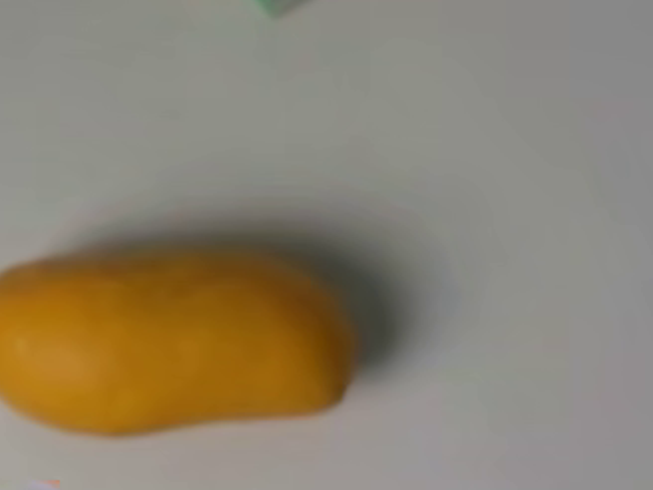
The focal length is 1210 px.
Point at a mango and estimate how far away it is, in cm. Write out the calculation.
Location: (122, 343)
Endpoints: (152, 249), (167, 426)
Apparent size = sqrt((167 - 152)^2 + (426 - 249)^2) = 178 px
True size ≈ 5.6 cm
Distance = focal length * true size / apparent size = 1210 * 5.6 / 178 = 38.1 cm
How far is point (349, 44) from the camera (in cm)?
43.9
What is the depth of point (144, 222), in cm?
43.0
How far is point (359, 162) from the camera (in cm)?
43.3
